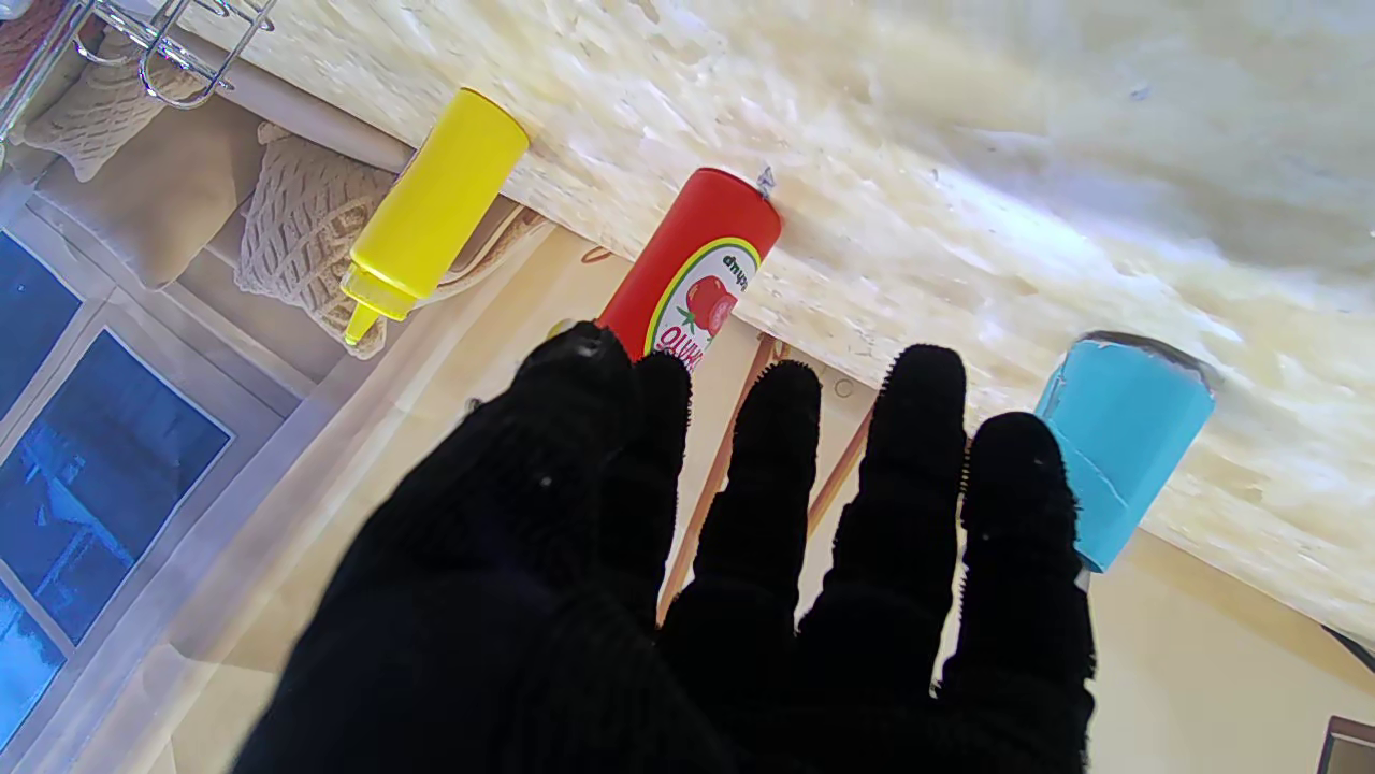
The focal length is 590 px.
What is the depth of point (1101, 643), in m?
0.373
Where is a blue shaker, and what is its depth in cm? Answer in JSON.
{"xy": [1124, 441], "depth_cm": 18.0}
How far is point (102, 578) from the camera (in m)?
0.497
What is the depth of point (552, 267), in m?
0.519
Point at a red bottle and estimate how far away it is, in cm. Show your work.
Position in the image: (699, 274)
Opposite edges: (654, 233), (743, 292)
Apparent span = sqrt((743 - 654)^2 + (292 - 233)^2) = 107 px
True span ≈ 4.4 cm
Depth = focal length * true span / apparent span = 590 * 4.4 / 107 = 24.3 cm
